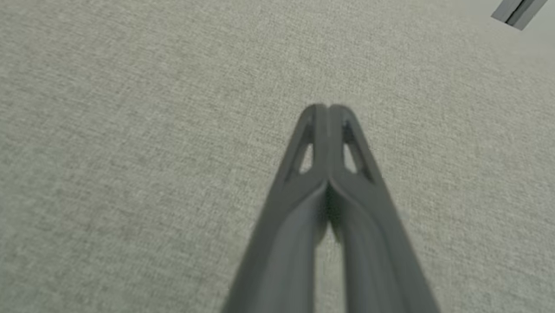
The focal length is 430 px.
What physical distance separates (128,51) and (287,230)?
167 mm

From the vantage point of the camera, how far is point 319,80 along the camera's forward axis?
23.2 centimetres

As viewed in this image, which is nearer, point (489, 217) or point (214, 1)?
point (489, 217)

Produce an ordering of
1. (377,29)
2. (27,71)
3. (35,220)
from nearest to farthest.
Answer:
(35,220)
(27,71)
(377,29)

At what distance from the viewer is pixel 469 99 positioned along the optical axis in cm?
26.0

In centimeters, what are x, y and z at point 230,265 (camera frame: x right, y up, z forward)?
(-1.6, -3.8, 16.1)

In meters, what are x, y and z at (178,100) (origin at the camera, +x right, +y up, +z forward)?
(-0.044, 0.026, 0.198)

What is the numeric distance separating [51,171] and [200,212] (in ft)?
0.180

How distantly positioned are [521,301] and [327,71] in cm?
14.8

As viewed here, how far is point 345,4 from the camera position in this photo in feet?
0.985

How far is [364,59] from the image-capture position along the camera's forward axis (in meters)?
0.257

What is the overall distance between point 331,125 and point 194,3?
18.5cm

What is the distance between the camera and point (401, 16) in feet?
1.038

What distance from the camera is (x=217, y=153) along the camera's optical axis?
186 millimetres

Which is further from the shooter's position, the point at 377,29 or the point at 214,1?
the point at 377,29

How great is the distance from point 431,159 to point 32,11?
211 millimetres

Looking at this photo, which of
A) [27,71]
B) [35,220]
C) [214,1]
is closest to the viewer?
[35,220]

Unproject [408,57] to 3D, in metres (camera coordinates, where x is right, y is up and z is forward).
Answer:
(0.088, 0.066, 0.273)

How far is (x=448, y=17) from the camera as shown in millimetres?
347

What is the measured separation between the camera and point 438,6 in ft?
1.188

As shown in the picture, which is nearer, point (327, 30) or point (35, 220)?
point (35, 220)

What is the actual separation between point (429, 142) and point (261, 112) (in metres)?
0.092

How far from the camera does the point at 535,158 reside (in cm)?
23.9
